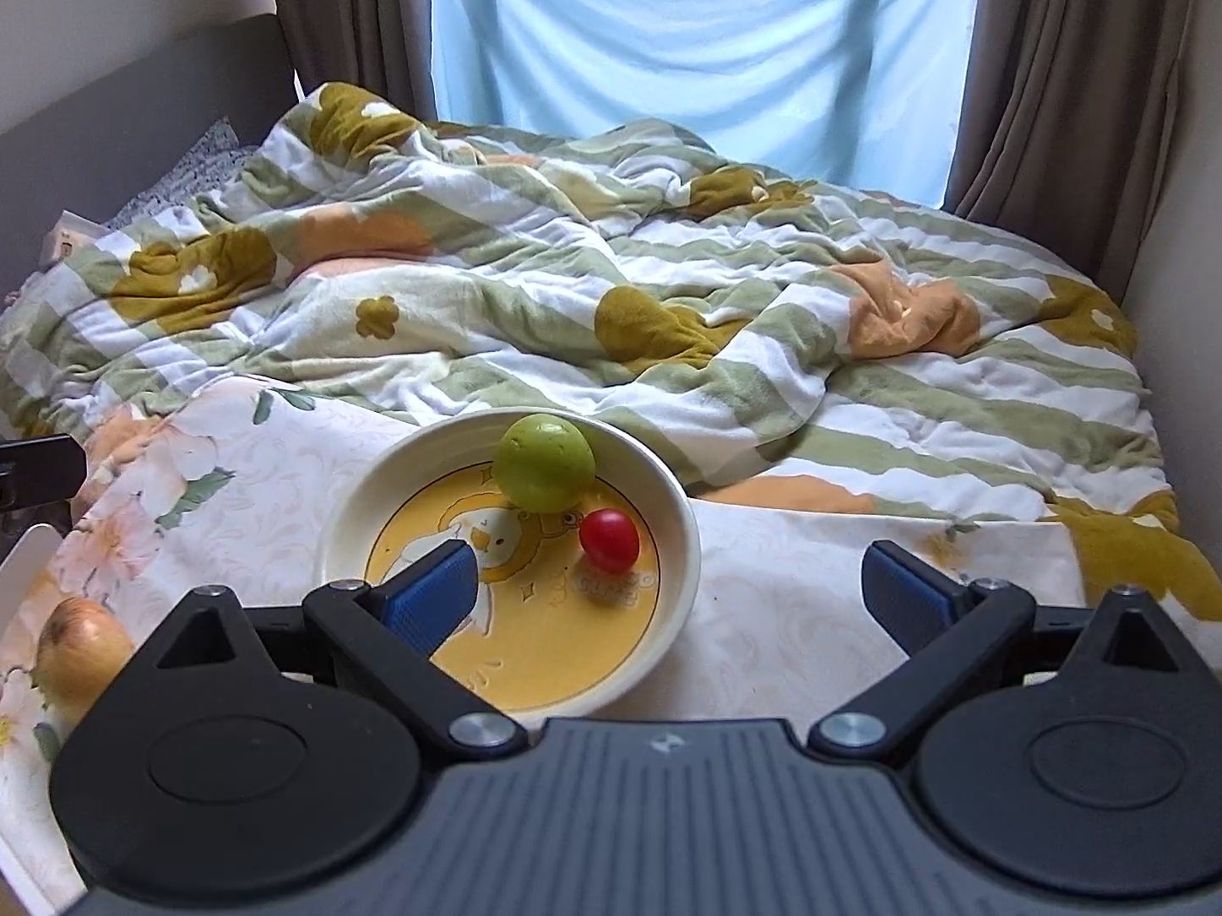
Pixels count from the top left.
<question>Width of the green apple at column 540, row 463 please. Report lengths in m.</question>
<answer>0.052</answer>
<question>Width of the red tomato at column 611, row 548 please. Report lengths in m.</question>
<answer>0.029</answer>
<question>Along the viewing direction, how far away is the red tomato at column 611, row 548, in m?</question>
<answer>0.308</answer>
